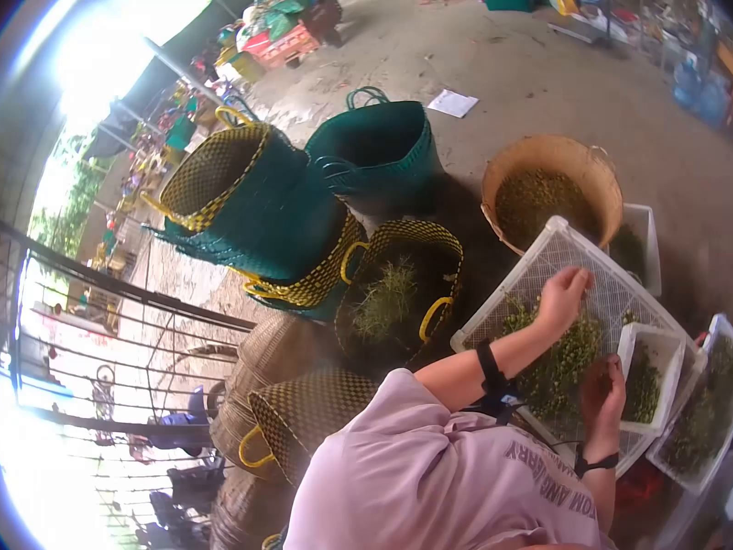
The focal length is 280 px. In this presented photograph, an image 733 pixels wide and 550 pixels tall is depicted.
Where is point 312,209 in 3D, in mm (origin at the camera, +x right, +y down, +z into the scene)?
(-215, -257, 1081)

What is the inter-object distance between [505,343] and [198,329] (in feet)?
11.68

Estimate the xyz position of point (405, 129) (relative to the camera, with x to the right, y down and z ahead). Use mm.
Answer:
(169, -695, 1208)

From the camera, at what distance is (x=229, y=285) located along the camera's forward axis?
271.8 centimetres

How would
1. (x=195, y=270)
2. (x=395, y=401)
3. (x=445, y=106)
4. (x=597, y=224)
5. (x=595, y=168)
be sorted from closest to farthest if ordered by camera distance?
1. (x=395, y=401)
2. (x=595, y=168)
3. (x=597, y=224)
4. (x=445, y=106)
5. (x=195, y=270)

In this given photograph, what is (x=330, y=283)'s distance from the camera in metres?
1.23

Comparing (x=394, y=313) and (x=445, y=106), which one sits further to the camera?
(x=445, y=106)

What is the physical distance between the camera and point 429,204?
1.74m

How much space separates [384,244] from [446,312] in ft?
1.71

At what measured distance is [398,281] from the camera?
1.18m

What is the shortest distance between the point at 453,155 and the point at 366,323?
51.00 inches

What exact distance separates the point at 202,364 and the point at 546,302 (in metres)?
3.39

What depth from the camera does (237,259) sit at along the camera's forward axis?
938 millimetres

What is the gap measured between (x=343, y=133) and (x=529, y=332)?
1.47m

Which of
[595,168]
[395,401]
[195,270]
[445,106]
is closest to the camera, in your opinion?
[395,401]

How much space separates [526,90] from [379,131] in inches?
59.57

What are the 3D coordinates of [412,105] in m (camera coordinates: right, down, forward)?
(0.215, -0.879, 1.251)

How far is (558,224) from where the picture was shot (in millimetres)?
822

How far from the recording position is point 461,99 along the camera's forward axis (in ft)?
6.22

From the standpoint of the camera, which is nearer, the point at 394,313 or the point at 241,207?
the point at 241,207

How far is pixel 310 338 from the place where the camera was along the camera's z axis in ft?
4.67

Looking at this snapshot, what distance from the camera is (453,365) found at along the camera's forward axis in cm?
36.6

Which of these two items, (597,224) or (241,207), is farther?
(597,224)
